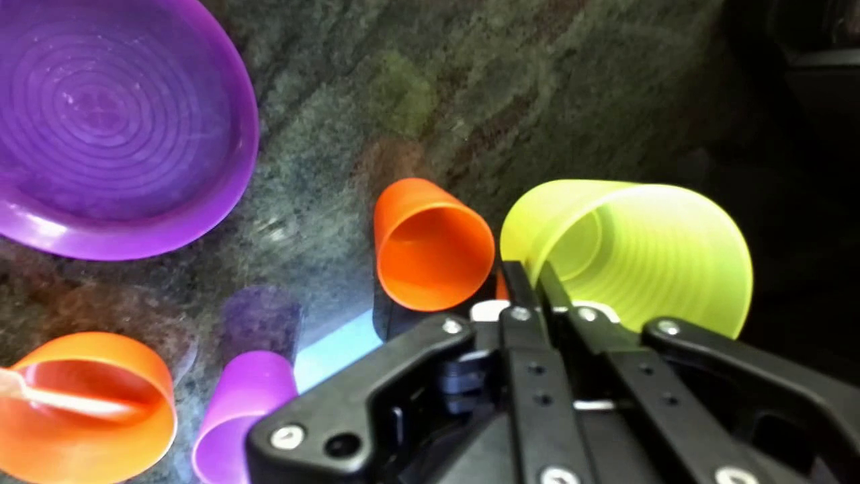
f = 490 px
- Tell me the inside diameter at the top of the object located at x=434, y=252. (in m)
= 0.071
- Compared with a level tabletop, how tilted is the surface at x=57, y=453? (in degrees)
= 76
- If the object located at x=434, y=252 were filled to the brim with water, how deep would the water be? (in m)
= 0.073
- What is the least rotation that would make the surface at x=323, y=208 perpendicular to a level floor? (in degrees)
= 90
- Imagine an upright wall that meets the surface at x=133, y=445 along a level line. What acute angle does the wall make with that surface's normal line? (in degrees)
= 69
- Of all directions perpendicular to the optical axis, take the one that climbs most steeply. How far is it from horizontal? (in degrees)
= 29
